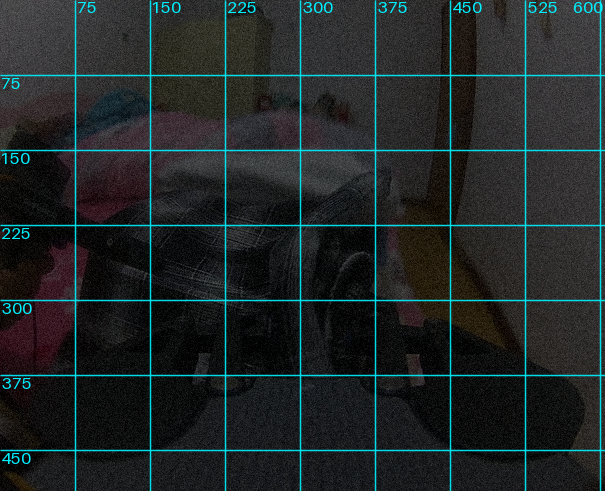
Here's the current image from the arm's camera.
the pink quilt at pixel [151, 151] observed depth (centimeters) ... 81.5
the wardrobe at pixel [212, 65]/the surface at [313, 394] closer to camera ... surface at [313, 394]
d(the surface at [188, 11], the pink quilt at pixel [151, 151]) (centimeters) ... 274.1
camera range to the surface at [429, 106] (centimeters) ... 234.9
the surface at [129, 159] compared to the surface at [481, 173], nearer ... surface at [129, 159]
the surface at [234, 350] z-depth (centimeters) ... 6.9
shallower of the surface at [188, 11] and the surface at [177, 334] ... surface at [177, 334]
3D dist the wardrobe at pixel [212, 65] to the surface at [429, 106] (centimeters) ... 204.9
